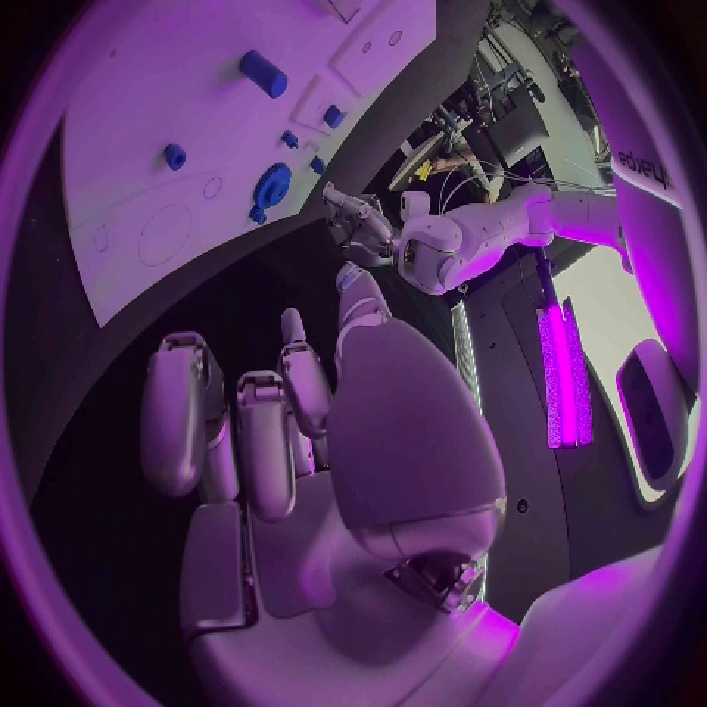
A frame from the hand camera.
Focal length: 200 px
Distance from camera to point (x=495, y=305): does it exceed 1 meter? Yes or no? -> Yes
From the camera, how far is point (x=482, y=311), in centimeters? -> 215.2 centimeters from the camera.
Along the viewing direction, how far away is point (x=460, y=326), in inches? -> That's 94.2 inches.
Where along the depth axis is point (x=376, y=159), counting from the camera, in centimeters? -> It's about 51.0 centimeters away.
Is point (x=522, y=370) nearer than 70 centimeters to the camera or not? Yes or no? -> No
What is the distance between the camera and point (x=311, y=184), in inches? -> Roughly 13.7 inches.
